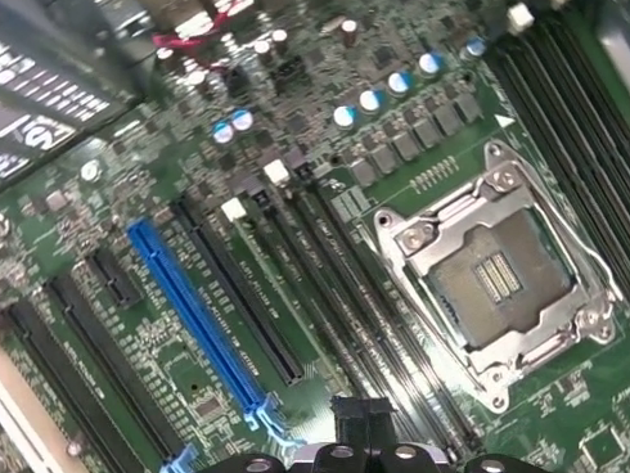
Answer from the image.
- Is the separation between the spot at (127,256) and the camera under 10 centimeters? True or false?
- false
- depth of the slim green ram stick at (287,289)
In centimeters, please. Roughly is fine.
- approx. 22 centimeters
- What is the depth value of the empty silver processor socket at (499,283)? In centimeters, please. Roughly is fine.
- approx. 21 centimeters
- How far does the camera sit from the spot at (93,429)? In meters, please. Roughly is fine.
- approx. 0.21 meters
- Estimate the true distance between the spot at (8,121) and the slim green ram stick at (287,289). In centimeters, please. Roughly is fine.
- approx. 12 centimeters
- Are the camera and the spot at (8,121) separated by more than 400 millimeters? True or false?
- false
